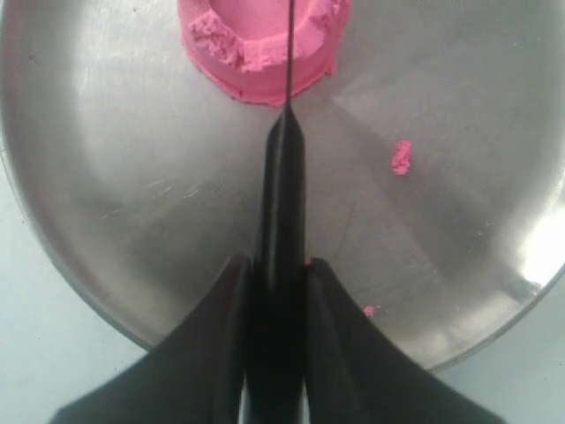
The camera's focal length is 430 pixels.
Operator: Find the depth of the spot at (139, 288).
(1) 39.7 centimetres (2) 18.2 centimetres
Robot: (2)
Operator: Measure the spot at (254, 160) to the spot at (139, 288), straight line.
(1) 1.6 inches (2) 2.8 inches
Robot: (2)
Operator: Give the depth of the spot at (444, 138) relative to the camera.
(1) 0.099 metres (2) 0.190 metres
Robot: (2)
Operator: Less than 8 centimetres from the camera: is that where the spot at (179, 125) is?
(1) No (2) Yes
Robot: (1)
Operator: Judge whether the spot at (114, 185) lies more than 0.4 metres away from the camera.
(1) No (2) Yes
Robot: (1)
